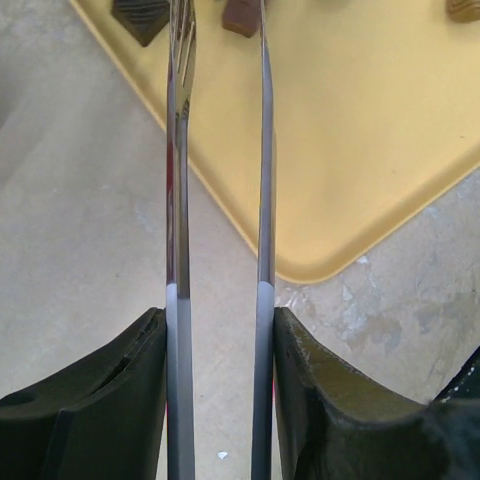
Operator: Hey, can you tell whether the gripper is left or right of the yellow tray at (410, 90) in this picture?
Robot: left
Operator: In the direction the gripper is pointing, would moving 80 mm take the fingertips beyond the yellow tray at (410, 90)? Yes or no?
Robot: no
